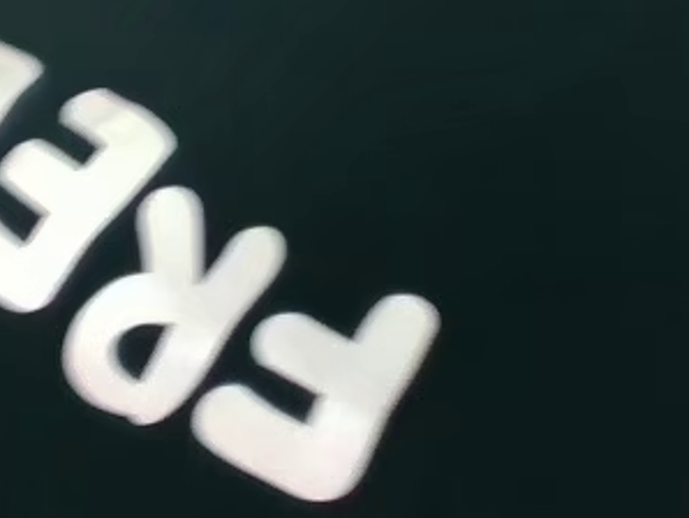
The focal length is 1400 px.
distance pixel [246, 77] and pixel [313, 505]
Report lengths in mm.
Best guess: 102 mm.
How far away from the viewer does pixel [56, 512] sit, in mm?
281 mm, roughly.
Who's closer to the camera, pixel [313, 505] or pixel [135, 135]?
Closer: pixel [313, 505]
What's the spatial distance between pixel [135, 135] and pixel [188, 174], in mm?
Straight line: 18 mm.
Tell me if pixel [149, 428] is beyond 100 mm from the camera. Return a boolean.
True
